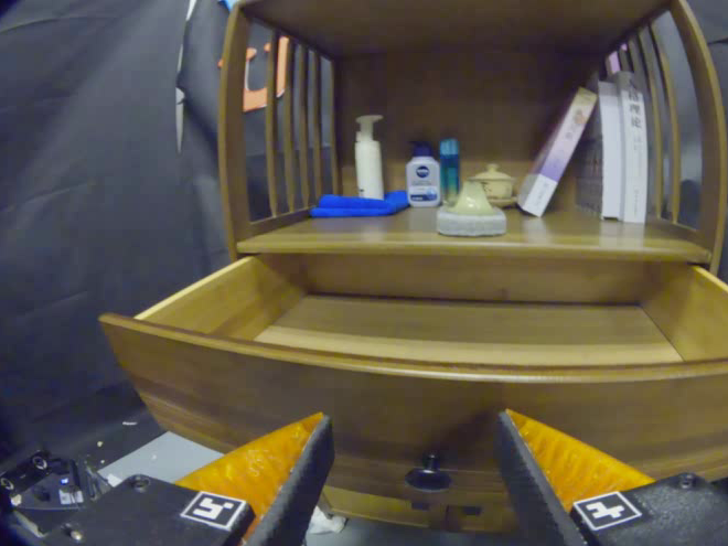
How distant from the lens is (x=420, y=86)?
58.5cm

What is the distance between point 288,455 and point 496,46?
72.6 centimetres

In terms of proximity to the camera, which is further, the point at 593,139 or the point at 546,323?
the point at 593,139

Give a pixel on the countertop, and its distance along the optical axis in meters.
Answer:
(581, 237), 0.320 meters

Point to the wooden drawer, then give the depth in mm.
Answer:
(470,406), 145 mm

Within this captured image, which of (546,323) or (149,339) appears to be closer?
(149,339)

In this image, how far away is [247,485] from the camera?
0.277ft

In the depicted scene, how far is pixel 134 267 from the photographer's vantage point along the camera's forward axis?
94.3cm

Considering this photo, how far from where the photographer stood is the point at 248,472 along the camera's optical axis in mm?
93

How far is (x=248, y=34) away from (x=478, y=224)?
41.4 centimetres

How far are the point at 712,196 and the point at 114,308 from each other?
1.35 metres

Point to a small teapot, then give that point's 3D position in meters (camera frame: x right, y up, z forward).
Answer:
(495, 185), at (0.213, 0.166, 0.540)

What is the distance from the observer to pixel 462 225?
1.107 feet

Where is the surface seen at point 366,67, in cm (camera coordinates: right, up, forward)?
(-1.2, 47.1, 60.0)

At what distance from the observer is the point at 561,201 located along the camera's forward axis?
0.57 m

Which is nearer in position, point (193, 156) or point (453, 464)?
point (453, 464)

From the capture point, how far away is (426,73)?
571mm

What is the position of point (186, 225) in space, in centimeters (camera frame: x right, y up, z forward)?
(-61.4, 18.5, 110.2)

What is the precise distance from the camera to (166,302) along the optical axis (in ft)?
0.95

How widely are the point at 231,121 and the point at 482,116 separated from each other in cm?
44.8

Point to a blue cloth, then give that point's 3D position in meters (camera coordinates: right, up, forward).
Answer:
[359,203], at (-0.010, 0.127, 0.560)
